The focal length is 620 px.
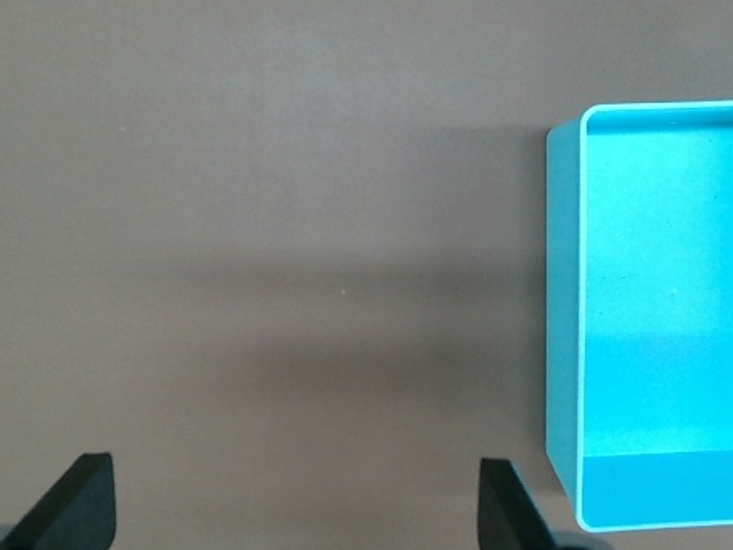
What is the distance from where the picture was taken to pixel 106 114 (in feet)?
1.677

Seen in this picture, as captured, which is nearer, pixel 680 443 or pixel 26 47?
pixel 26 47

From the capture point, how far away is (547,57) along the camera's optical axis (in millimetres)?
519

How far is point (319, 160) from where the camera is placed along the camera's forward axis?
52.6 centimetres

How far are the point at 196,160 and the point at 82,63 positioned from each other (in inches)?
4.87

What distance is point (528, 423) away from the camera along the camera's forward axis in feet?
1.886

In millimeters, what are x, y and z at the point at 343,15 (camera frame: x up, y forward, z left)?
(216, 506, 19)

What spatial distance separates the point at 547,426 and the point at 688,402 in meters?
0.131

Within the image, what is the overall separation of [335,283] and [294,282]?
0.035 m

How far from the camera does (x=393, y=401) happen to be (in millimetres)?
566

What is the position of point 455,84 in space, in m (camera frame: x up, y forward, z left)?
(0.161, 0.520, -0.075)

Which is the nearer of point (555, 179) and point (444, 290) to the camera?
point (555, 179)

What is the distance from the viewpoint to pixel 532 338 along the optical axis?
1.842 feet

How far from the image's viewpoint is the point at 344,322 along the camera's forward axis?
55.2cm

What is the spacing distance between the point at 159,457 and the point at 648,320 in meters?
0.457

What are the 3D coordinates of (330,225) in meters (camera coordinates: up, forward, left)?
(0.043, 0.536, 0.032)

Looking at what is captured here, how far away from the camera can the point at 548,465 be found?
58.4cm

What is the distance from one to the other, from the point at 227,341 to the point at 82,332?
0.129m

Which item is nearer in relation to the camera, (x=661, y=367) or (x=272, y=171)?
(x=272, y=171)

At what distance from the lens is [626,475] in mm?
554

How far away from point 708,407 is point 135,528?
0.537m
